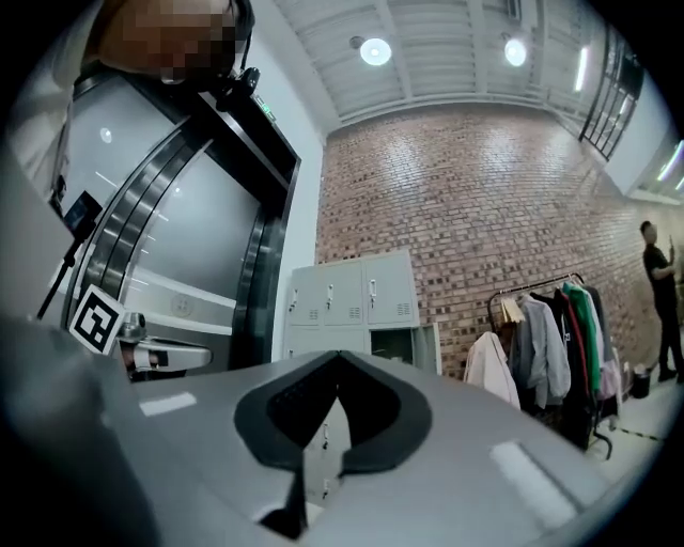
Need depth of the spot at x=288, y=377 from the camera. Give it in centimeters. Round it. Approximately 6 cm.
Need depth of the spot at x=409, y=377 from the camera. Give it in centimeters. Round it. Approximately 7 cm.
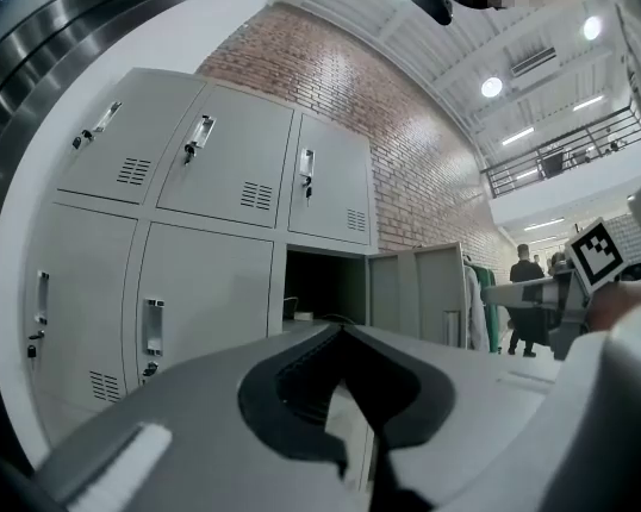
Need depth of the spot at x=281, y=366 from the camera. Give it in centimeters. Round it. Approximately 7 cm.
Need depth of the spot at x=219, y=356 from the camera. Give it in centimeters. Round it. Approximately 7 cm.
